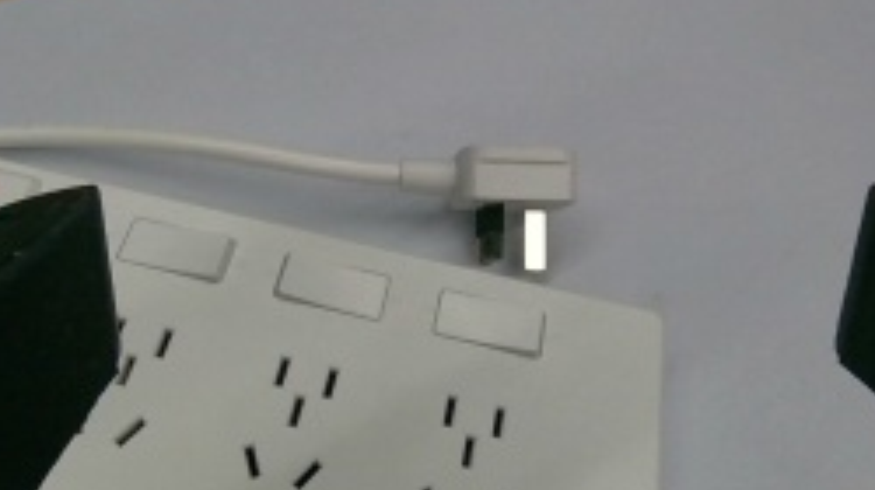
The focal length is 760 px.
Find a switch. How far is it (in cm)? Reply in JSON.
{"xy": [484, 320], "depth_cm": 20.7}
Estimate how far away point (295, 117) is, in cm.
26.8
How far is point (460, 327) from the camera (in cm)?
20.6
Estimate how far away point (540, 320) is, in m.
0.207
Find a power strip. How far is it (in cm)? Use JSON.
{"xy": [372, 428], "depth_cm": 18.9}
